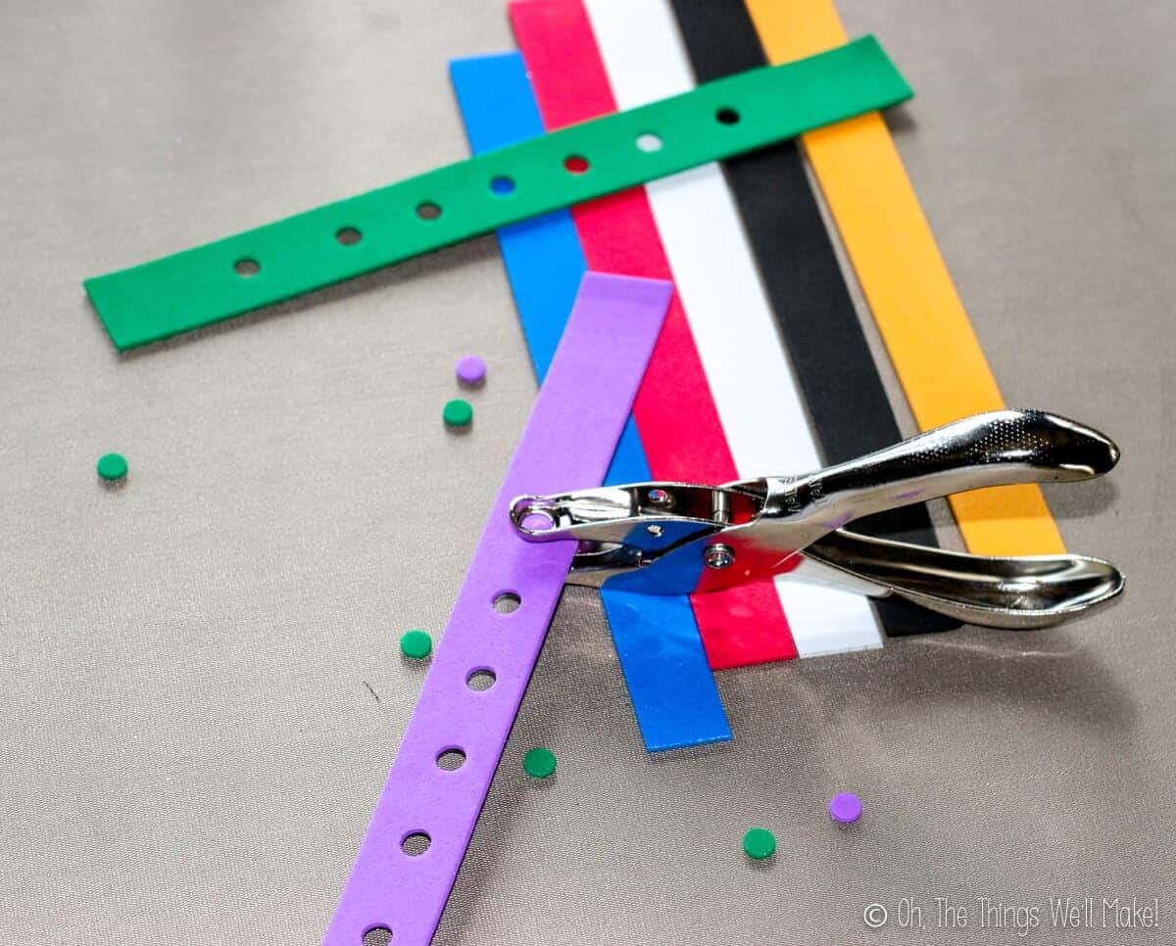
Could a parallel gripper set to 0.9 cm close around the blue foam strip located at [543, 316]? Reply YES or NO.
NO
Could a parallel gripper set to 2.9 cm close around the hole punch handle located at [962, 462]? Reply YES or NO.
YES
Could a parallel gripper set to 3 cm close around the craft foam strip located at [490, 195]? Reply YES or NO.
YES
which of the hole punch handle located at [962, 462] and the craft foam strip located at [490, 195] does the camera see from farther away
The craft foam strip
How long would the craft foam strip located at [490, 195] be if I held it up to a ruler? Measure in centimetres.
19.5 cm
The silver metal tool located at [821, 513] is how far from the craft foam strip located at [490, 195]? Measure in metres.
0.131 m
